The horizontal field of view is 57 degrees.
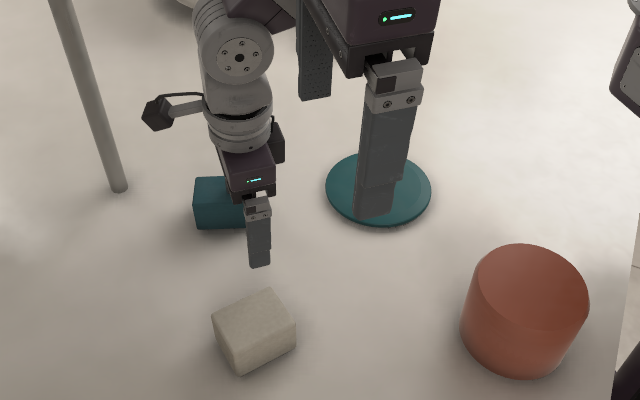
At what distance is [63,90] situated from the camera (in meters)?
1.010

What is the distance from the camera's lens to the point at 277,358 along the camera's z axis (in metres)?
0.660

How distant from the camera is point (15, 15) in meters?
1.186

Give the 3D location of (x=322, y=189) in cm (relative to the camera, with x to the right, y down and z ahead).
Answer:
(0.4, -1.5, 84.8)

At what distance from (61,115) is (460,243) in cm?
65.7

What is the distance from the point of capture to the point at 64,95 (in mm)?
1000

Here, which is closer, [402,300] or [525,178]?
[402,300]

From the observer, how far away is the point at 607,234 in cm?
79.3

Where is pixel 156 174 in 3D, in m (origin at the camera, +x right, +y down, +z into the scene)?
(-0.238, -0.037, 0.866)

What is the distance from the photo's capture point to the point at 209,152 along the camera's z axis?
0.901 meters

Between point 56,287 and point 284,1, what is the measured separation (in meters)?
0.460

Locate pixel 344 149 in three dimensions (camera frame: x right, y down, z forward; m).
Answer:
(0.037, -0.077, 0.910)

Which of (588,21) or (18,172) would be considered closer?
(18,172)

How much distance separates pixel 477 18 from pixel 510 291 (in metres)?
0.752

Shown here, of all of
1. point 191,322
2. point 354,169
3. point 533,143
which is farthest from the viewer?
point 533,143

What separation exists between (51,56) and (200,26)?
699 mm

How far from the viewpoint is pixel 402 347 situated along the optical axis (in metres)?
0.671

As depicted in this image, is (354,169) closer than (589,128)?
Yes

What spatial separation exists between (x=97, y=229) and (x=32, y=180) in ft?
0.492

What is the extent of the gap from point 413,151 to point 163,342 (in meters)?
0.461

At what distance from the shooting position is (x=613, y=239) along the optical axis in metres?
0.787

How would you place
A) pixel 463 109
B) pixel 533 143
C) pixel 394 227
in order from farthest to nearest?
pixel 463 109 → pixel 533 143 → pixel 394 227

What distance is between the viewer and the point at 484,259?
2.111 ft
